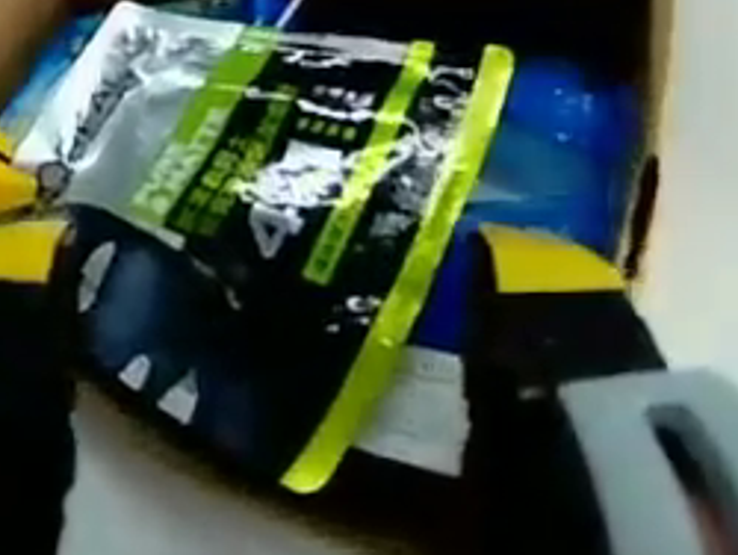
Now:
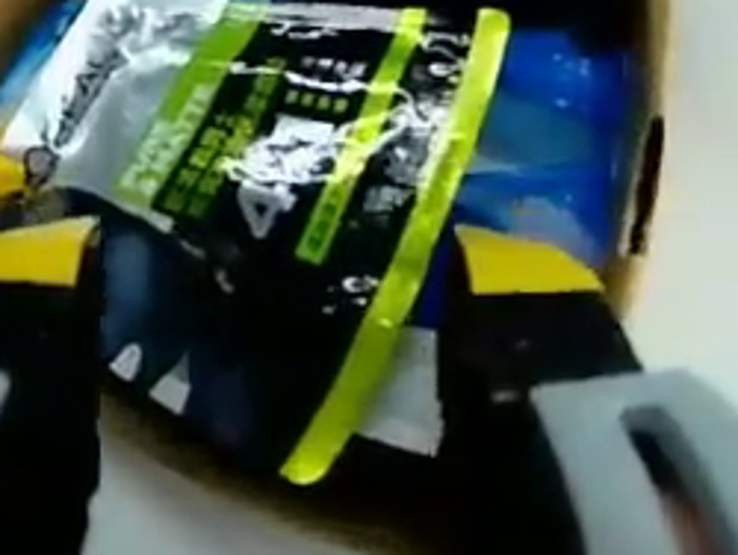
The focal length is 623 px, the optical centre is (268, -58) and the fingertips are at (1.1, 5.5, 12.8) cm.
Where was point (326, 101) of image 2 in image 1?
[335, 129]
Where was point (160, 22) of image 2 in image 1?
[175, 44]
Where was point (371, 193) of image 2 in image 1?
[377, 218]
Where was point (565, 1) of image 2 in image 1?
[569, 37]
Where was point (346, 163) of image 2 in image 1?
[354, 189]
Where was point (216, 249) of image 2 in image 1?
[226, 267]
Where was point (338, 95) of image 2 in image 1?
[347, 124]
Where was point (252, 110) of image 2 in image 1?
[264, 135]
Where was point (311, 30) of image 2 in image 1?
[323, 60]
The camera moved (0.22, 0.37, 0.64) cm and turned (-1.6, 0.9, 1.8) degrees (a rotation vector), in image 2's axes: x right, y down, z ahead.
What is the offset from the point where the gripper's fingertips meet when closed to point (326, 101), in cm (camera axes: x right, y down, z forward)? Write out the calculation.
In image 1: (335, 129)
Lens distortion: small
Corrected for the turn = (335, 129) rotated by (1.6, -0.9, -1.8) degrees = (330, 108)
Parallax in y = 108 - 101 = 7 px, too small to triangulate
Depth by eye: about 16.0 cm
Right of the camera = (x - centre x) * depth / focal length = (326 - 268) * 16.0 / 623 = 1.5 cm
Down from the camera = (y - centre y) * depth / focal length = (101 - (-58)) * 16.0 / 623 = 4.1 cm
Offset = (right, down, depth) - fingertips = (1.5, 4.1, 16.0) - (1.1, 5.5, 12.8) = (0.4, -1.4, 3.2) cm
Between the fingers? no
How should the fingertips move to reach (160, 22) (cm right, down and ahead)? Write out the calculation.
In image 1: (175, 44)
Lens distortion: small
Corrected for the turn = (175, 44) rotated by (1.6, -0.9, -1.8) degrees = (168, 29)
Parallax in x = 168 - 160 = 8 px, too small to triangulate
Depth by eye: about 20.6 cm
Right of the camera = (x - centre x) * depth / focal length = (160 - 268) * 20.6 / 623 = -3.6 cm
Down from the camera = (y - centre y) * depth / focal length = (22 - (-58)) * 20.6 / 623 = 2.6 cm
Offset = (right, down, depth) - fingertips = (-3.6, 2.6, 20.6) - (1.1, 5.5, 12.8) = (-4.7, -2.9, 7.8) cm
Between the fingers? no
